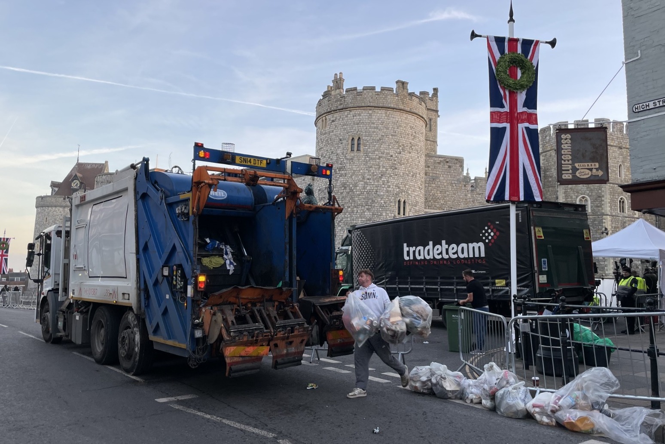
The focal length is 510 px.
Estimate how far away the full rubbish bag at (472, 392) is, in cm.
644.5
